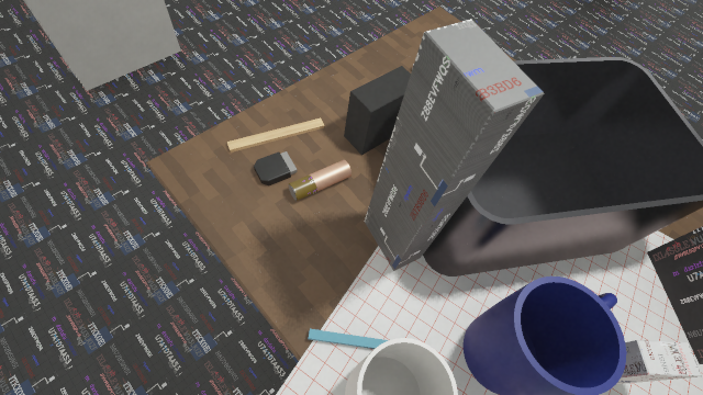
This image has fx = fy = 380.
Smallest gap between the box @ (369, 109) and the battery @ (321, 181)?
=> roughly 3 cm
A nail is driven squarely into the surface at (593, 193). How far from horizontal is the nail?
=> roughly 90°
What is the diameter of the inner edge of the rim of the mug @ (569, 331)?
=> roughly 7 cm
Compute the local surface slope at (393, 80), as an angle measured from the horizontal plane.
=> roughly 0°
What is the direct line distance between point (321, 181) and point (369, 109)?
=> roughly 9 cm
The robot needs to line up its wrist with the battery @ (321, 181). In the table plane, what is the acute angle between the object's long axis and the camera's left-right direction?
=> roughly 31°
